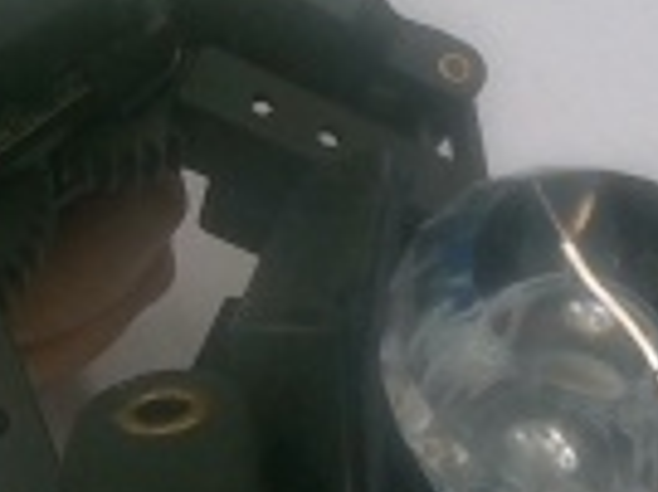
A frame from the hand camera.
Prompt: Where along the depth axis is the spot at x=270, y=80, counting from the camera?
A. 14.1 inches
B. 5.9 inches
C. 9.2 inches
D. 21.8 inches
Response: B

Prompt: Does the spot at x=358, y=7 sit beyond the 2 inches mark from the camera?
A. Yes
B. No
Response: A

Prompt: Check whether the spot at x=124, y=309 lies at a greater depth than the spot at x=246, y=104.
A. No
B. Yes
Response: B

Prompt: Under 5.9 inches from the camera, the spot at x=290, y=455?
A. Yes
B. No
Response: A

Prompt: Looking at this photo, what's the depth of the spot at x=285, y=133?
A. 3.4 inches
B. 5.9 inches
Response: B

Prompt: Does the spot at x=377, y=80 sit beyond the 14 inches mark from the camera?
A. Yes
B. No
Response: B

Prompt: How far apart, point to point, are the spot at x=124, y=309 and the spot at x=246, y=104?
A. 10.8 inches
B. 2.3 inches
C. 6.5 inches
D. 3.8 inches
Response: B

